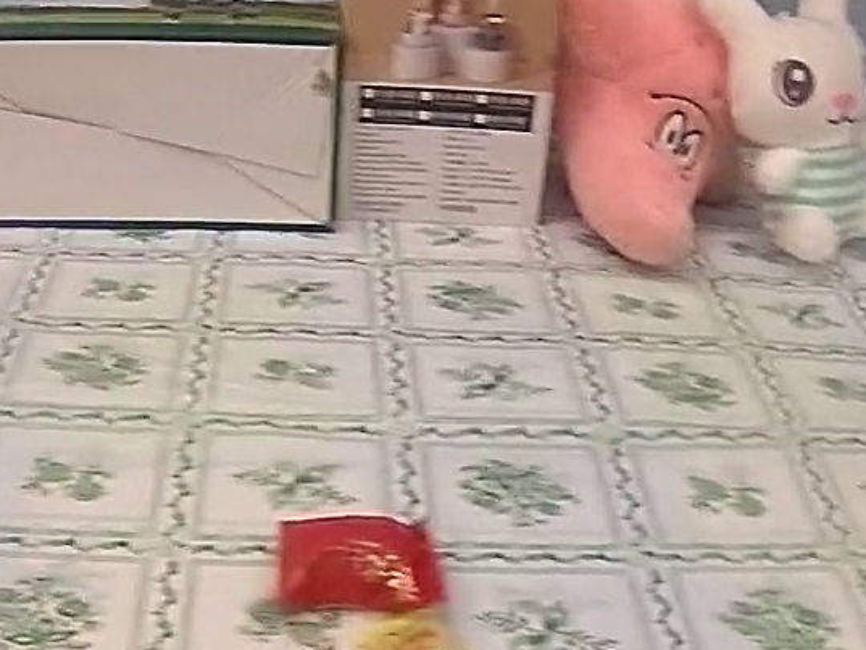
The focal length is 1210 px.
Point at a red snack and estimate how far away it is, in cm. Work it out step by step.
Pixel: (337, 560)
Edges: (278, 563), (437, 563)
Apparent size = 437 - 278 = 159 px
Real size ≈ 6.2 cm
Depth = focal length × real size / apparent size = 1210 × 6.2 / 159 = 47.2 cm
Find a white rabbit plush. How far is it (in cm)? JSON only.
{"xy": [794, 73], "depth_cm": 69.2}
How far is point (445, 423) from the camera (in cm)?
58.0
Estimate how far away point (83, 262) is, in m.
0.698
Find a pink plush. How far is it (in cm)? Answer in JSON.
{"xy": [642, 73], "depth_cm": 73.1}
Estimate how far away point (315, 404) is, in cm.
58.9
